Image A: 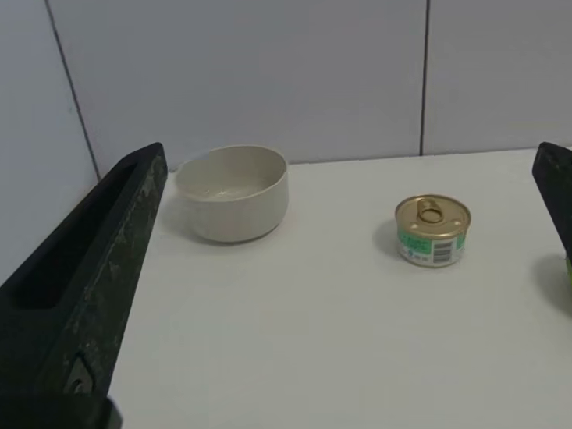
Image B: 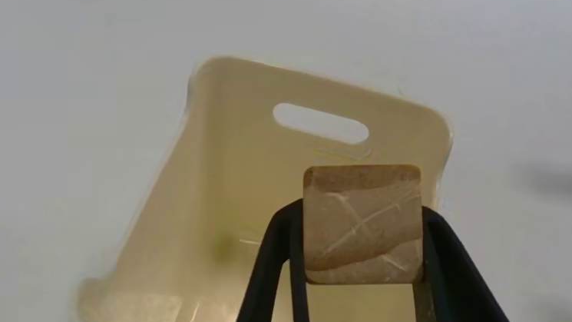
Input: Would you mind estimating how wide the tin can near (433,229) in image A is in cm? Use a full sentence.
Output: The physical width of the tin can near (433,229) in image A comes out to 5.9cm.
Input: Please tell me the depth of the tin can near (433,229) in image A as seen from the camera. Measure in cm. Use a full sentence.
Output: Looking through the camera, the tin can near (433,229) in image A is about 43.4cm away.
